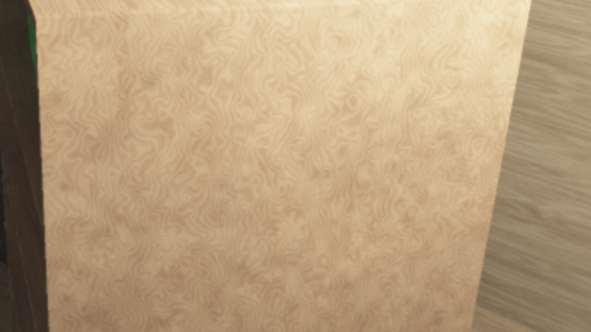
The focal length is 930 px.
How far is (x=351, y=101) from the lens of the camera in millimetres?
584

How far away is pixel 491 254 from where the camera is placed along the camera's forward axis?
4.659ft

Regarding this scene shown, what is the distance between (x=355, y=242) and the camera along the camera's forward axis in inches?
24.91

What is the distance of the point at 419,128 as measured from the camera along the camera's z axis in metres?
0.612
